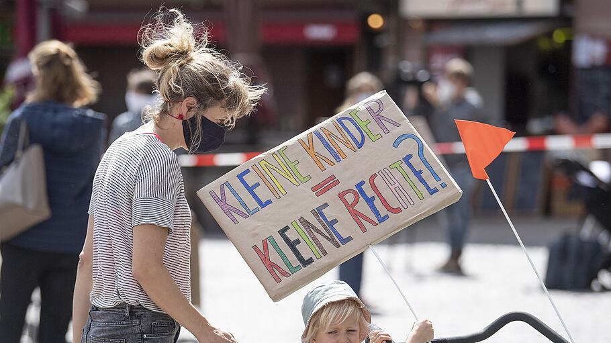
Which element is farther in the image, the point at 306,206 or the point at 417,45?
the point at 417,45

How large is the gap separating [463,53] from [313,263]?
24.5m

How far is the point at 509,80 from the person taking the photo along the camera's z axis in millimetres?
30531

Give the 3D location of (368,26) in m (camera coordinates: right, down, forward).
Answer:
(1.08, -2.49, 31.67)

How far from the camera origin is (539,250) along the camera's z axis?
794 inches

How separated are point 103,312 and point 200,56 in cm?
80

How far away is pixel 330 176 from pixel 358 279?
729 centimetres

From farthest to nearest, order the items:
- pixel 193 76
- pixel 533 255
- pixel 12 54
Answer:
pixel 12 54, pixel 533 255, pixel 193 76

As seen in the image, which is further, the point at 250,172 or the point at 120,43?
the point at 120,43

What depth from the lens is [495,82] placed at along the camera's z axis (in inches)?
1204

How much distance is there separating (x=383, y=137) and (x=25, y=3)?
1247 centimetres

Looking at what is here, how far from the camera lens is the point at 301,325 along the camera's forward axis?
42.4ft

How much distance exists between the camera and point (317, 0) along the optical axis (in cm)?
3158

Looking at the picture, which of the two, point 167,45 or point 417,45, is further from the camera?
point 417,45

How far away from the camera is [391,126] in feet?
19.8

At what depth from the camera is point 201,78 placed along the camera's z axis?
5285 millimetres

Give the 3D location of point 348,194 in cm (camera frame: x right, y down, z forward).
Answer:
(14, 7, 588)

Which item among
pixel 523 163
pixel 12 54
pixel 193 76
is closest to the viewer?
pixel 193 76

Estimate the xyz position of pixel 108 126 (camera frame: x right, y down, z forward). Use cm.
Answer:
(-364, -83, 3416)

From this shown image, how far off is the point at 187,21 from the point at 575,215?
20.8 meters

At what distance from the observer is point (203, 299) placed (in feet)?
49.0

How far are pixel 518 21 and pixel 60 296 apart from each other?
21.5 metres

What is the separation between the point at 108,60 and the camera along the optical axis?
35.0m
